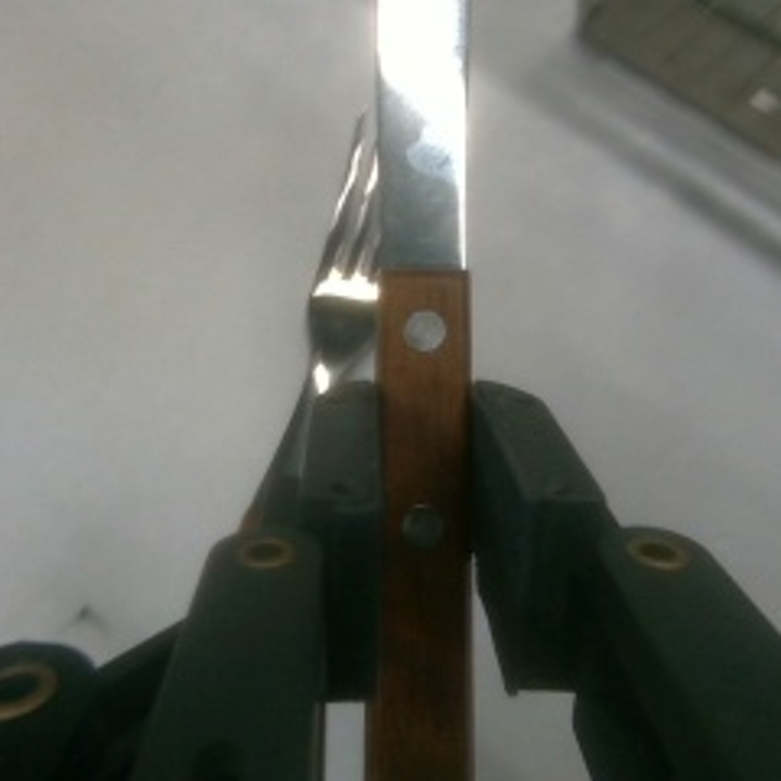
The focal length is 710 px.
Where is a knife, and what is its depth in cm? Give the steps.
Location: (421, 704)
Edge pixels: (382, 390), (466, 390)
Apparent size = 466 - 382 = 84 px
Physical size: about 1.0 cm
Distance = focal length * physical size / apparent size = 710 * 1.0 / 84 = 8.5 cm
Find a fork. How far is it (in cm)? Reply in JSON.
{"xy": [340, 317], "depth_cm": 17.7}
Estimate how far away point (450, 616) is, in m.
0.08
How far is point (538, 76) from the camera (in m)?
0.20
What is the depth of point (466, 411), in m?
0.09
